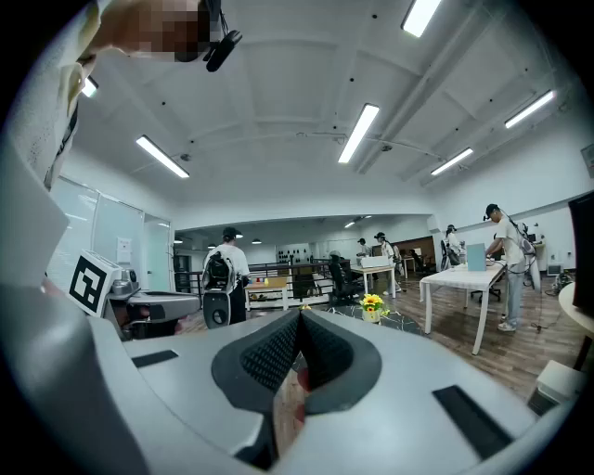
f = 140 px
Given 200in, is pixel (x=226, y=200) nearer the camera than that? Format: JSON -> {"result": true}
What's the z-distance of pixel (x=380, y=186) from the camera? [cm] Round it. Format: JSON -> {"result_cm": 388}
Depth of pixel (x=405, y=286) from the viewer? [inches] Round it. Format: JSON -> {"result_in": 137}
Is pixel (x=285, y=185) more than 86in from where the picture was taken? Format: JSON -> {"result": true}
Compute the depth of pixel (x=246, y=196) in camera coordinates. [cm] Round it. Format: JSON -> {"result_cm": 346}
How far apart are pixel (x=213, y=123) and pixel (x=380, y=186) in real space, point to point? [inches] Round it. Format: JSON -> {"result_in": 187}
